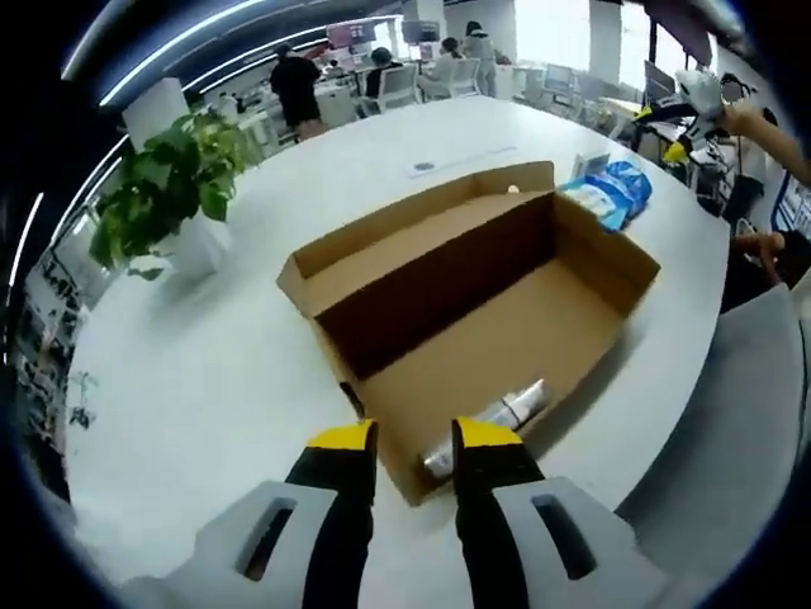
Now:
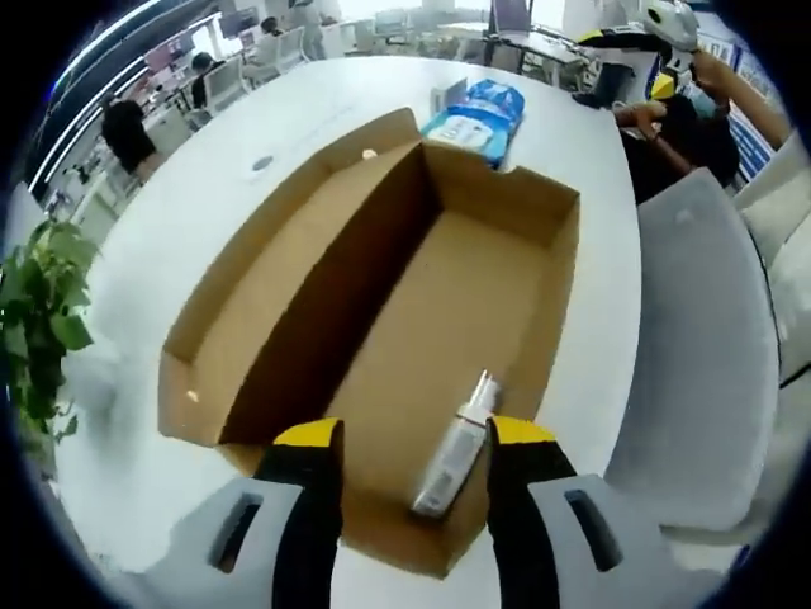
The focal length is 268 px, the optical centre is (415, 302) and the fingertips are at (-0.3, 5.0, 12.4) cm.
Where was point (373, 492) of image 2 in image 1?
[407, 439]
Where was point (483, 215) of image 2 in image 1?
[584, 272]
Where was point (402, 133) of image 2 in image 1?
[542, 181]
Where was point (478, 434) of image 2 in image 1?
[512, 423]
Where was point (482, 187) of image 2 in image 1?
[590, 246]
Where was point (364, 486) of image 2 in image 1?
[404, 431]
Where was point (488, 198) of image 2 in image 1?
[592, 258]
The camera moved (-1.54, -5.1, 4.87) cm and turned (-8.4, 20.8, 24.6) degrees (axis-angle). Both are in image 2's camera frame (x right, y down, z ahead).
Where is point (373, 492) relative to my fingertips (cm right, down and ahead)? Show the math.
Same point in image 1: (407, 439)
Lens distortion: too large to triangulate
Depth ≈ 17.0 cm
Right of the camera ≈ -3.3 cm
Down from the camera ≈ 15.0 cm
Offset = (right, down, depth) - fingertips = (-3.3, 15.0, 17.0) - (-0.3, 5.0, 12.4) = (-3.0, 10.0, 4.6) cm
Would closing now pinch that exact spot? no
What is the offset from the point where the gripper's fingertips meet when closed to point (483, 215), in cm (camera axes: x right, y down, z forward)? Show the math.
Same point in image 1: (584, 272)
Lens distortion: too large to triangulate
Depth ≈ 26.5 cm
Right of the camera ≈ 7.1 cm
Down from the camera ≈ -9.1 cm
Offset = (right, down, depth) - fingertips = (7.1, -9.1, 26.5) - (-0.3, 5.0, 12.4) = (7.4, -14.1, 14.1) cm
Would closing now pinch that exact spot? no
